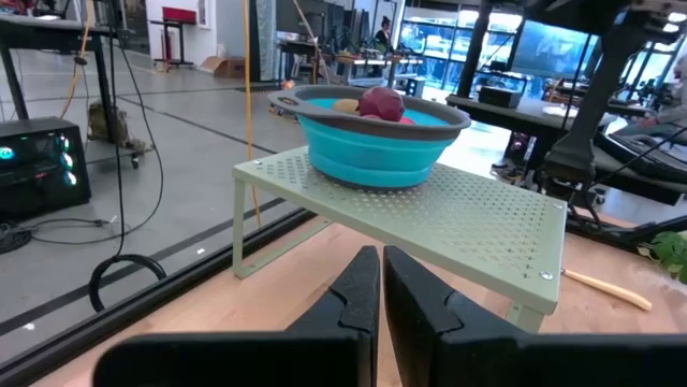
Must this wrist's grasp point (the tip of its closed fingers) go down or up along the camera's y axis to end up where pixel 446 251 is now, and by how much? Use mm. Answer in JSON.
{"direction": "down", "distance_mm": 23}

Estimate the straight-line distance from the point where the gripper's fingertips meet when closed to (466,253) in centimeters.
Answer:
18.4

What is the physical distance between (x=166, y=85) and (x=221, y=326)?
19.142ft

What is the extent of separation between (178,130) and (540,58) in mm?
3439

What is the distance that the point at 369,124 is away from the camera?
29.5 centimetres

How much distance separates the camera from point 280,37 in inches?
187.13

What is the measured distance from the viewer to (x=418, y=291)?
0.07m

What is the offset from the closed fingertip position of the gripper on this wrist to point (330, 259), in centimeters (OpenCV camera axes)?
(-3.3, 7.1, 38.9)

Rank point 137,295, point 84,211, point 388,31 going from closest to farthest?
point 137,295 → point 84,211 → point 388,31

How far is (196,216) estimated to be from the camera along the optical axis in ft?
7.08

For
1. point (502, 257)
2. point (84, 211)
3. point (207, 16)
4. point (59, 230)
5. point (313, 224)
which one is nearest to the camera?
point (502, 257)

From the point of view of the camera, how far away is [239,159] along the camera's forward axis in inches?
122.00

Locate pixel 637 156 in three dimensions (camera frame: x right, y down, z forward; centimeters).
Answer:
(75.9, -10.6, 89.5)

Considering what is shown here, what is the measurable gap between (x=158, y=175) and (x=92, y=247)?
0.97m

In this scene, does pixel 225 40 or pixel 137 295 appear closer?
pixel 137 295

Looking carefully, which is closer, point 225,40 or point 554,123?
point 554,123

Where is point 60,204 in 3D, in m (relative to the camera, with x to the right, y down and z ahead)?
(-1.702, 0.047, 2.046)

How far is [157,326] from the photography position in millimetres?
352

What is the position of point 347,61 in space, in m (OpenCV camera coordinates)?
(0.013, -1.789, 4.595)

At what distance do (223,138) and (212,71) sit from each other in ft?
11.12

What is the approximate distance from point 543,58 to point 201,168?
99.11 inches

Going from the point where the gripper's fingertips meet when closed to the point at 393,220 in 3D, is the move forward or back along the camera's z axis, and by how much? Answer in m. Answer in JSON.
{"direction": "forward", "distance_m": 0.195}

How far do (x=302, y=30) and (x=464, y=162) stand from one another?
8.490 ft

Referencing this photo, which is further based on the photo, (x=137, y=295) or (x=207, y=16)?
(x=207, y=16)

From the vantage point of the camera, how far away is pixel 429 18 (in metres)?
4.40

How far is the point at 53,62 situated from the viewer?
4403mm

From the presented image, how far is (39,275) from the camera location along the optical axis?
5.020ft
